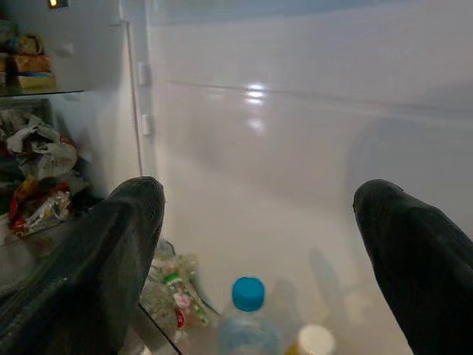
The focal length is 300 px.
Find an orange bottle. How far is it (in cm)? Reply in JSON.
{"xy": [314, 341], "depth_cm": 23.8}
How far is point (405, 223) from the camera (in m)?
0.072
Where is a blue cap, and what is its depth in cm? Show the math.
Location: (247, 293)
Endpoints: (231, 294), (264, 294)
Size in pixels = 264 − 231 = 33 px
Actual size ≈ 3.0 cm
Distance = focal length × actual size ÷ size in pixels = 300 × 3.0 ÷ 33 = 27.3 cm
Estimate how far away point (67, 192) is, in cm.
60.6
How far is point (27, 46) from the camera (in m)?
0.610
